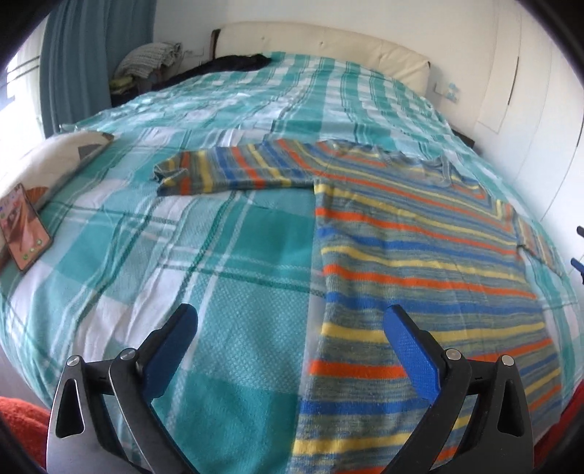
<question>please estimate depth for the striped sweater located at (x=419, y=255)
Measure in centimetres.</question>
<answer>The camera is 19.8 centimetres from the striped sweater located at (x=419, y=255).</answer>
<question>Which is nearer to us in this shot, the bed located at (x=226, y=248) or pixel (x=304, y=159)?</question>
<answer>Closer: the bed located at (x=226, y=248)</answer>
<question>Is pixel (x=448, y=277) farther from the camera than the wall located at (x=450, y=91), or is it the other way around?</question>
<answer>The wall located at (x=450, y=91) is deeper.</answer>
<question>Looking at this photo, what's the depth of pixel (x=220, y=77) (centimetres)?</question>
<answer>It's 105.5 centimetres away.</answer>
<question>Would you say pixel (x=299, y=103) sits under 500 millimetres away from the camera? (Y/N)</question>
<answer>N</answer>
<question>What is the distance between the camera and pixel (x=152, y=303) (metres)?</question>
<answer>0.138 metres or so.</answer>
